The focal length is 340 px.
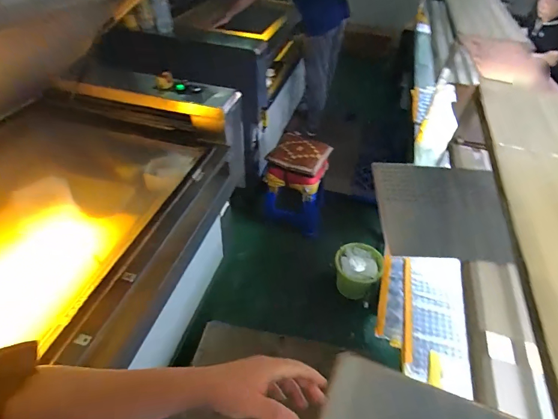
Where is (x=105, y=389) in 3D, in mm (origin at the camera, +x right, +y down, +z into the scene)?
(-196, 205, 389)

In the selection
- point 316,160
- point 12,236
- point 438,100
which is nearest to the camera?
point 12,236

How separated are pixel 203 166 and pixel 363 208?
1384 mm

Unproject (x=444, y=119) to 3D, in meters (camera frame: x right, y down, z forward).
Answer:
(0.758, -0.409, 1.508)

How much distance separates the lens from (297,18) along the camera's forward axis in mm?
2218

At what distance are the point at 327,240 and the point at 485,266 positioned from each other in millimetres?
1471

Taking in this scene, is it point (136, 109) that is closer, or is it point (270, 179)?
point (136, 109)

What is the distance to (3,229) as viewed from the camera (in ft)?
4.001

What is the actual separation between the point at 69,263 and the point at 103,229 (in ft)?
0.559

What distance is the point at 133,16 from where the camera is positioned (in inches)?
69.45

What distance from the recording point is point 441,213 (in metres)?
0.853

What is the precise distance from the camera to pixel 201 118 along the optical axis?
126.4cm

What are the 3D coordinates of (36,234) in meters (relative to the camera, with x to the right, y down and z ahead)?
(-0.861, 0.091, 1.249)

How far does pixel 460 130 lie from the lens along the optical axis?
1.106 m

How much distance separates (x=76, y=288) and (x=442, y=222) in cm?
124.2

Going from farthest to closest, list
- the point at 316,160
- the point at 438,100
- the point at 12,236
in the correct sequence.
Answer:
the point at 316,160, the point at 438,100, the point at 12,236

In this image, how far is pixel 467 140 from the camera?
110.7cm

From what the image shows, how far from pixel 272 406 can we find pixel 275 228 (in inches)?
67.66

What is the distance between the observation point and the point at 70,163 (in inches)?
50.57

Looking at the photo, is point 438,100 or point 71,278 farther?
point 438,100

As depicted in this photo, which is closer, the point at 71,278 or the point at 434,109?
the point at 71,278

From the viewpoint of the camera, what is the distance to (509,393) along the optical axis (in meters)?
0.549

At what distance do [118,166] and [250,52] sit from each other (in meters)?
0.867
